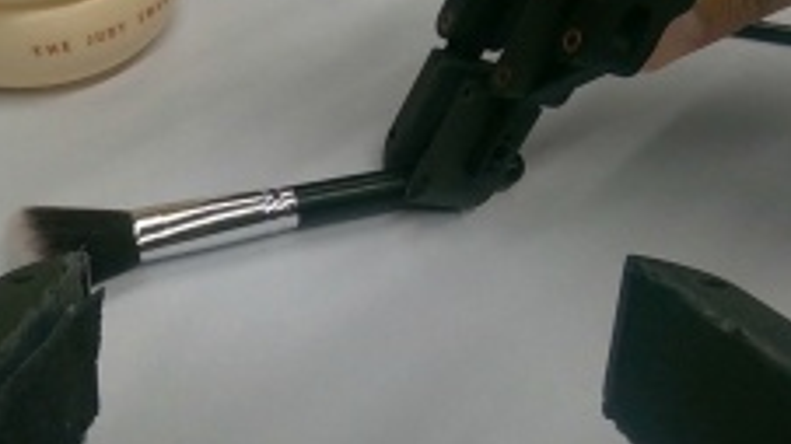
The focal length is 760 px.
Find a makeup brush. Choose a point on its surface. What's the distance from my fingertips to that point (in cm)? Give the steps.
Where the fingertips would meet: at (352, 305), depth ≈ 11.4 cm
Makeup brush: at (124, 239), depth ≈ 20.9 cm
Ahead = object depth − fingertip depth = 20.9 − 11.4 = 9.5 cm
Right of the fingertips ≈ -5.4 cm
Down from the fingertips ≈ -1.2 cm
Straight-line distance = √(ahead² + right² + down²) = √(9.5² + (-5.4)² + (-1.2)²) = 11.0 cm
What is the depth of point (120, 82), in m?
0.266
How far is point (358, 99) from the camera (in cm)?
26.6
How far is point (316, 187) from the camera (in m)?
0.223
